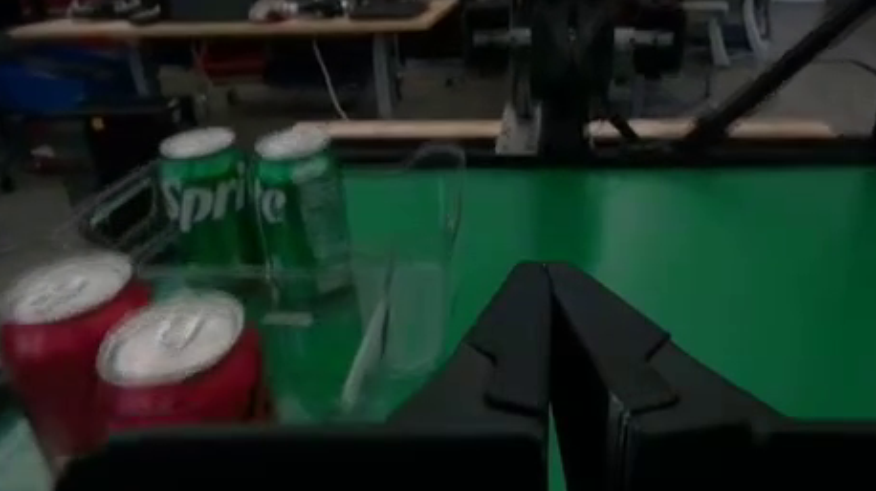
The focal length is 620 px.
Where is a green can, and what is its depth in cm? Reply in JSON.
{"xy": [299, 186], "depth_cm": 45.0}
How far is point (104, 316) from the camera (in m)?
0.281
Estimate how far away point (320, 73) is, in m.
2.978
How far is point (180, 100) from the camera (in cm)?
246.3
